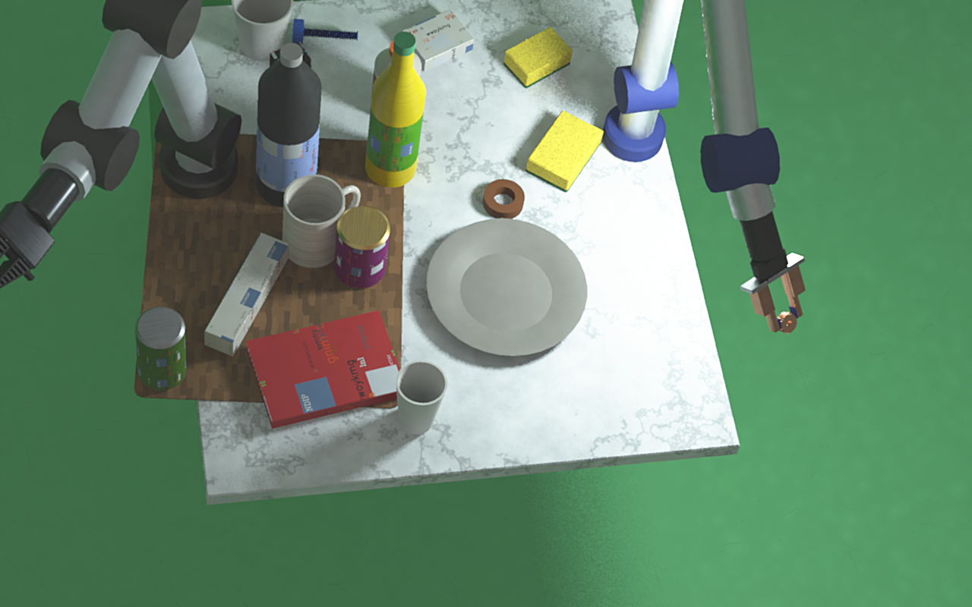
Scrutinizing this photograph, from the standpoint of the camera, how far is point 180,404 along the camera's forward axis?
388.4 cm

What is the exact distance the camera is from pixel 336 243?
10.264 feet

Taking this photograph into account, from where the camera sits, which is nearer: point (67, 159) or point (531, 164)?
point (67, 159)

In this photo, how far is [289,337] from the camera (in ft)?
10.160

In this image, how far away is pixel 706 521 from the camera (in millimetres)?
3867

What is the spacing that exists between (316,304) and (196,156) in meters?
0.270

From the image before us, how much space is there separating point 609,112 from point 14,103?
136.8 centimetres

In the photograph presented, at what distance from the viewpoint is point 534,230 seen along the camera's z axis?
323.8cm

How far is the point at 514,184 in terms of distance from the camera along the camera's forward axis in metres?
3.276

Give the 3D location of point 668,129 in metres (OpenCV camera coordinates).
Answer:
(0.355, -0.339, 4.309)

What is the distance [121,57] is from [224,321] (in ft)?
1.506

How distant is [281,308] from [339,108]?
366 mm

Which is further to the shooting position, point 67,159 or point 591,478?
point 591,478

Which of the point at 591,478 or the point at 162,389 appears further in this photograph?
the point at 591,478

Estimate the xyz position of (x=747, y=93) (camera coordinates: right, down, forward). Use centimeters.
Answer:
(32.0, -25.7, 270.9)

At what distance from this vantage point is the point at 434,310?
3.146m

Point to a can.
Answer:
[160,348]

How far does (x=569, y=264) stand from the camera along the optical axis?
3215 mm

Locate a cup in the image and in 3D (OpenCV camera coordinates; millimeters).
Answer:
(261, 26), at (-332, -411, 3281)
